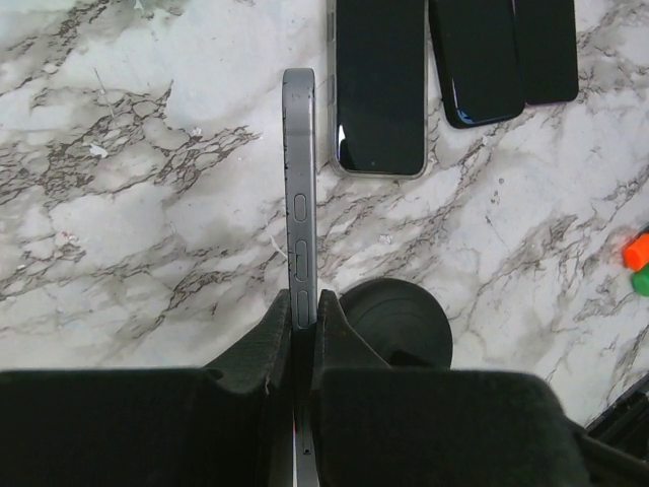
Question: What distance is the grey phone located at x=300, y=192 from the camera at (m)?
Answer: 0.100 metres

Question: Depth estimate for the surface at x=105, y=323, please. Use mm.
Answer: 228 millimetres

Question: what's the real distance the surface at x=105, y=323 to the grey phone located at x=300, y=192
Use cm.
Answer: 18.5 centimetres

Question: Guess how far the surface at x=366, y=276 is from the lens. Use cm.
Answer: 29.1 centimetres

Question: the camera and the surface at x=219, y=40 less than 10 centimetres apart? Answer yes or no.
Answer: No

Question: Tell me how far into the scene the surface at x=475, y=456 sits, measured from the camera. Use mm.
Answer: 30 millimetres

